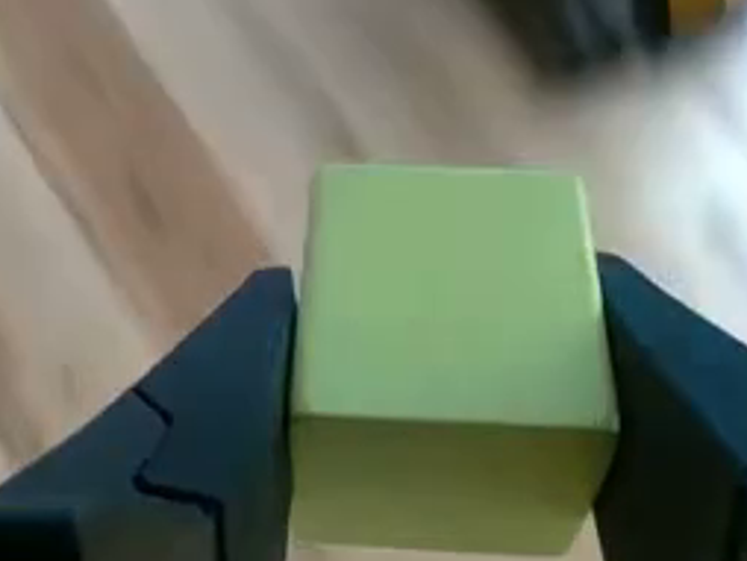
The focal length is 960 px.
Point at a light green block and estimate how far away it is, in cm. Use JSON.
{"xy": [454, 386], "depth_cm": 8.5}
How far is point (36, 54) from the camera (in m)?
0.272
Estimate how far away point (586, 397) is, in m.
0.083
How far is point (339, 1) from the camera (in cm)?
31.7
